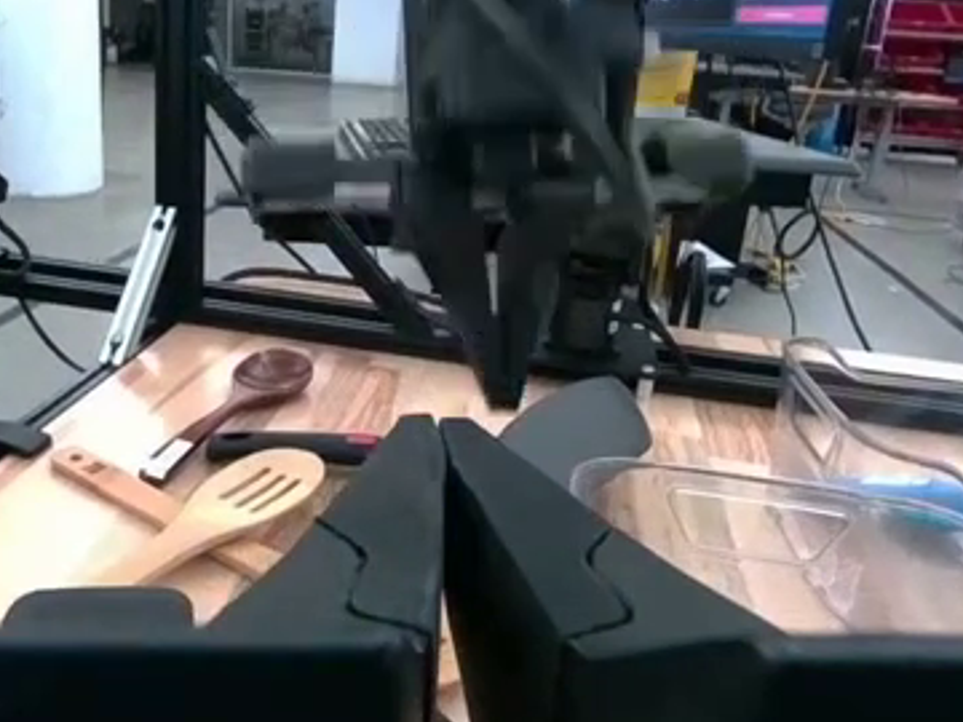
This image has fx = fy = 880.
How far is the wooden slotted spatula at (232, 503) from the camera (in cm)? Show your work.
Physical size ≈ 12.8 cm
Endpoints: (121, 559), (317, 461)
Apparent size = sqrt((317 - 121)^2 + (559 - 461)^2) = 219 px
Distance from the camera = focal length * physical size / apparent size = 880 * 12.8 / 219 = 51.4 cm
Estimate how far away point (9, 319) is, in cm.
304.8
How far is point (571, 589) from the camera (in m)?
0.06
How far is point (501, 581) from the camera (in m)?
0.07
